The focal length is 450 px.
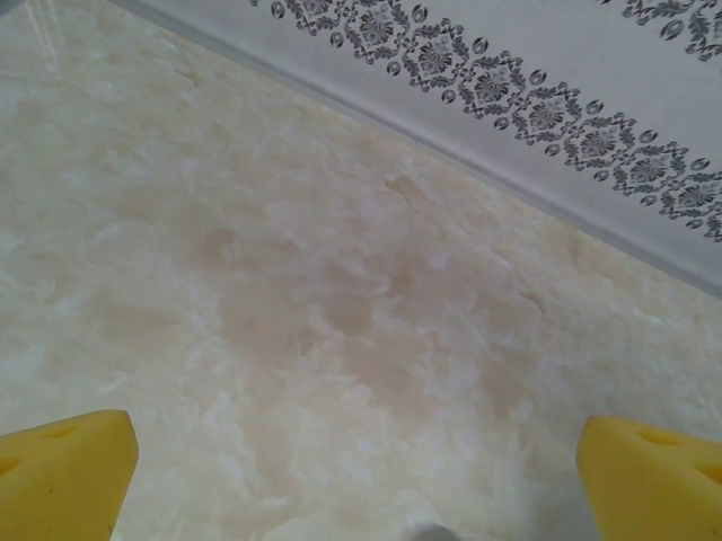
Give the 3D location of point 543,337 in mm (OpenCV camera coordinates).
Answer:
(165, 55, 385)

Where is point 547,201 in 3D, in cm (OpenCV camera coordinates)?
(21.1, -8.0, 48.1)

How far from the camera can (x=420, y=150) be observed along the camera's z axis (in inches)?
17.55

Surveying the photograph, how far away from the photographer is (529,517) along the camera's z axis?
0.305m

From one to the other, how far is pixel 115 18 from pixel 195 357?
0.328m

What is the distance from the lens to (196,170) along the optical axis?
350 mm

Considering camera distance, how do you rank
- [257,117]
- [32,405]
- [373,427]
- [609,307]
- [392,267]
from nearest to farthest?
[32,405] → [373,427] → [392,267] → [257,117] → [609,307]

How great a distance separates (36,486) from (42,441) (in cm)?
1.1

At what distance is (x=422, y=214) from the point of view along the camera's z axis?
40.5 centimetres

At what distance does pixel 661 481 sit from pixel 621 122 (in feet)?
1.405

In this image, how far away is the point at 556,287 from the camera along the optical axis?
0.417 m

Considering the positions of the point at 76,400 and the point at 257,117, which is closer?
the point at 76,400

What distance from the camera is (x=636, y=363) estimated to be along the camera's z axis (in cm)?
40.6

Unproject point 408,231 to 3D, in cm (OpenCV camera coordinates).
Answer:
(4.9, -3.8, 39.1)

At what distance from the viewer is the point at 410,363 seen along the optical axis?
1.087ft

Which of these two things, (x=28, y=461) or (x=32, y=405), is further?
(x=32, y=405)

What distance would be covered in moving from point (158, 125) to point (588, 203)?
1.436 feet

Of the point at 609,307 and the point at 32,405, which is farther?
the point at 609,307

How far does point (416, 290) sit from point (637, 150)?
264mm

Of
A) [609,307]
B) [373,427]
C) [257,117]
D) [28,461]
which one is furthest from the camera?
[609,307]

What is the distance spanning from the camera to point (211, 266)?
317 millimetres

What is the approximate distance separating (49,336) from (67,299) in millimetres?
25

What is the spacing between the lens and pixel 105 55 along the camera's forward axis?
375 mm
